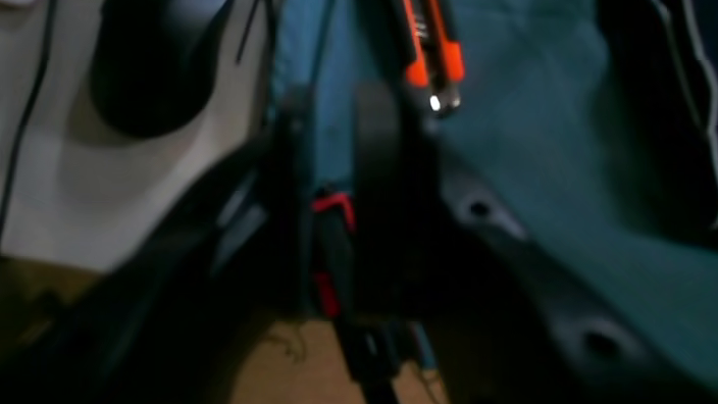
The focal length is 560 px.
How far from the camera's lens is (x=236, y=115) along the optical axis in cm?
29.1

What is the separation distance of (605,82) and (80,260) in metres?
0.289

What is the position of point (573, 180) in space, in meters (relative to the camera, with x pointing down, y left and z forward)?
(-0.012, -0.111, 0.288)

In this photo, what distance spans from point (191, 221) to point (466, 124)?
22.9 centimetres

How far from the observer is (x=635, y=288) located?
278mm

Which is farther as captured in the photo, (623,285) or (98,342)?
(623,285)

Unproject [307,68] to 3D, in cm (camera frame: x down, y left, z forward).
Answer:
(-7.0, 2.7, 28.7)

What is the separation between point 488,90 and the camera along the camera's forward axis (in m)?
0.295

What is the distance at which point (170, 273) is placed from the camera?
0.232 feet

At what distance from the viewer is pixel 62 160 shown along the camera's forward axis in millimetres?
285

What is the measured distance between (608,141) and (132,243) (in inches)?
9.90

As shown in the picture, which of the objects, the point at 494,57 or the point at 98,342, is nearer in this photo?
the point at 98,342

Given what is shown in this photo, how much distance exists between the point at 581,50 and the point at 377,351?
19.8cm

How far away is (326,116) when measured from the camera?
28.9 centimetres

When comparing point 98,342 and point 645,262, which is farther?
point 645,262

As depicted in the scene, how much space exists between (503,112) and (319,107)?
0.319ft

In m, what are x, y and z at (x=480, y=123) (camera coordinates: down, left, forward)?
(-0.041, -0.064, 0.291)

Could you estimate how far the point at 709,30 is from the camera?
0.293m

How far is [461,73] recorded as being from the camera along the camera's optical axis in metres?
0.290

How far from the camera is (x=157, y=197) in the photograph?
0.282m

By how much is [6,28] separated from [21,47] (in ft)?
0.050
